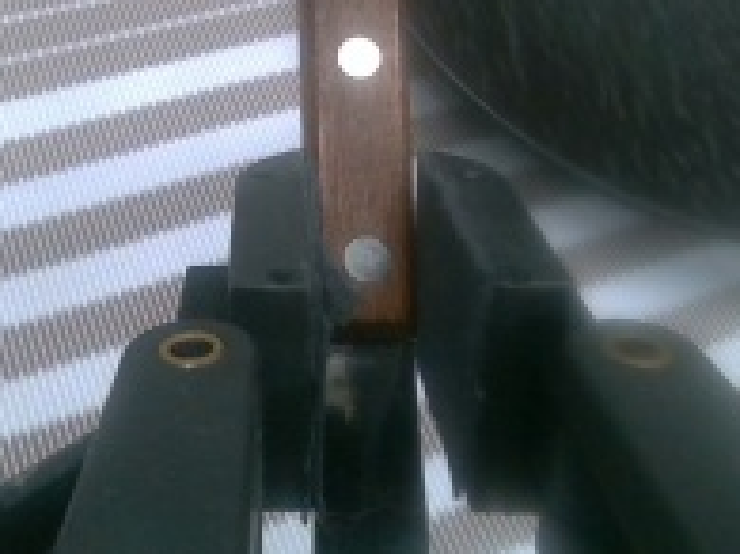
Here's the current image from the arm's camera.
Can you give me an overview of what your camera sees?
Two dark gripper fingers are closed around a brown, wood-like piece with two round rivets. Beneath it is a surface with pale and grey-brown stripes. A large dark object with a curved edge fills the upper right corner.
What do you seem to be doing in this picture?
I seem to be gripping a handled item above a striped surface.
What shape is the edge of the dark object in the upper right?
Its edge is curved.
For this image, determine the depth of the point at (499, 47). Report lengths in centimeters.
It's roughly 20.6 cm from the lens.
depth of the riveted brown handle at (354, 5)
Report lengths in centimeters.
The depth is 10.0 cm.
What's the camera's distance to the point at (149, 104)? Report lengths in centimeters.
I'd estimate 19.4 cm.
